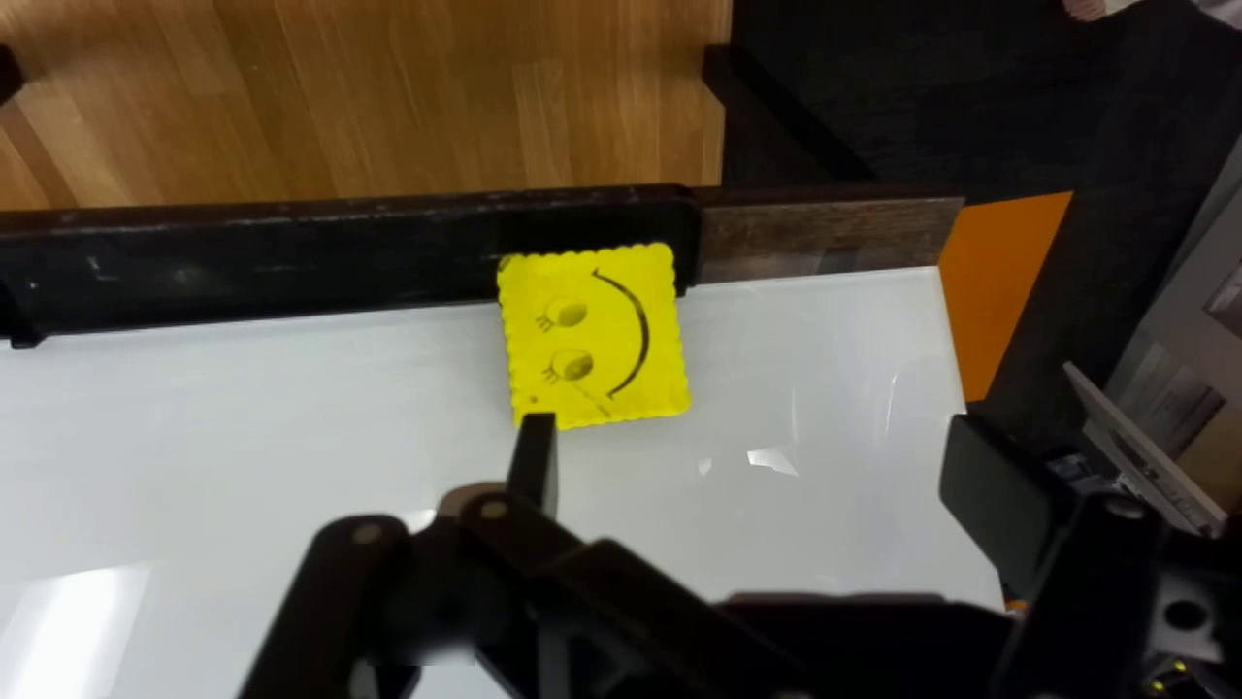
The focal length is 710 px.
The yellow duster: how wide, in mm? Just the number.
50
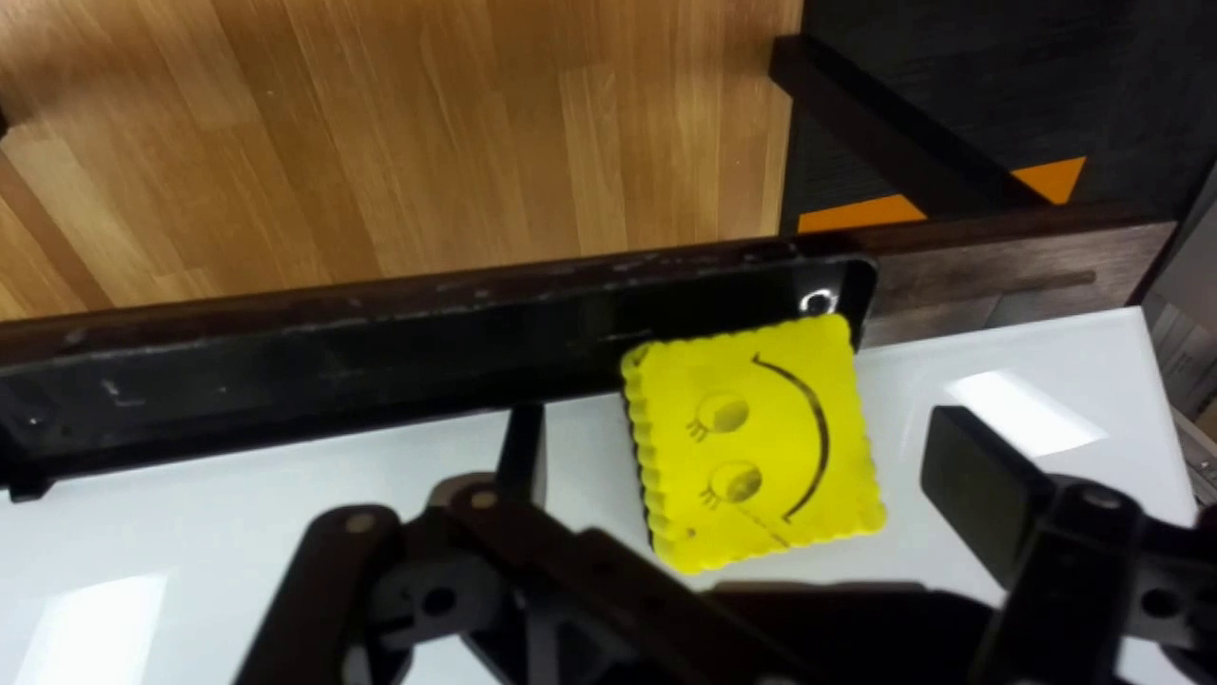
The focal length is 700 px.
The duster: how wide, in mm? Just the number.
52
